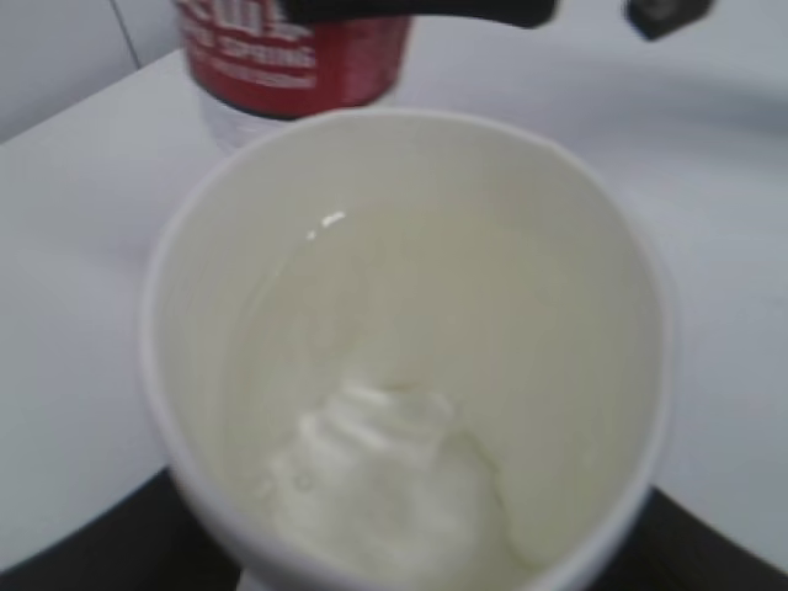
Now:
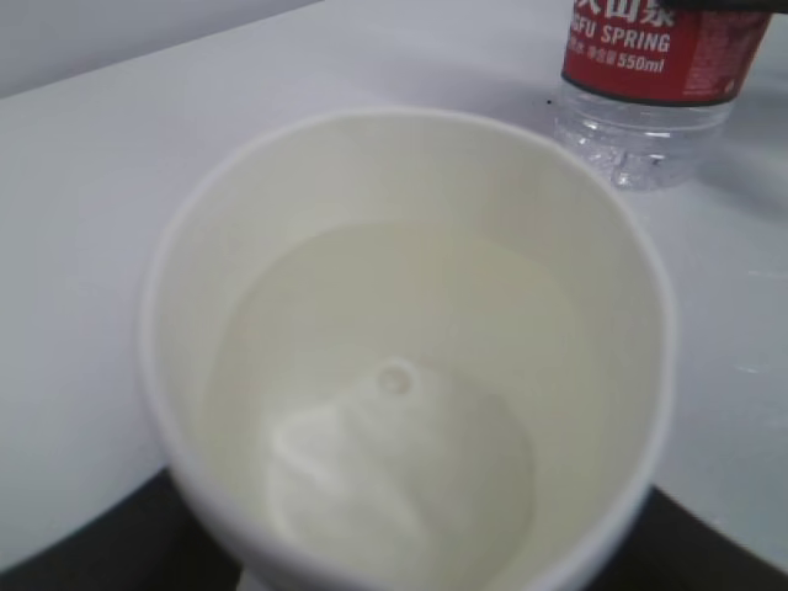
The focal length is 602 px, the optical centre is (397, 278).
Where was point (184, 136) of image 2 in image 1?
out of view
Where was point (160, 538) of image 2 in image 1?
on the gripper
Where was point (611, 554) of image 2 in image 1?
on the gripper
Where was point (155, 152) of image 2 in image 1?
out of view
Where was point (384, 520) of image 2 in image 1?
out of view
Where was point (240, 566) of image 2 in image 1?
on the gripper
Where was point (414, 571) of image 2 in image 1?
out of view
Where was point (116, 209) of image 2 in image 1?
out of view
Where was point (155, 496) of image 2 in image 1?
on the gripper
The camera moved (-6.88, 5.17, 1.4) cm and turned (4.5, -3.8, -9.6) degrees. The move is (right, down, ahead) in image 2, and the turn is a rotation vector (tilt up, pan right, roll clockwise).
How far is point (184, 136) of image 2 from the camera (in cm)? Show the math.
Same point in image 1: out of view, so can't triangulate
Estimated depth ≈ 26.8 cm
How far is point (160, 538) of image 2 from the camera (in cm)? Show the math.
Same point in image 1: it moves with the camera, so can't triangulate
Estimated depth ≈ 7.4 cm
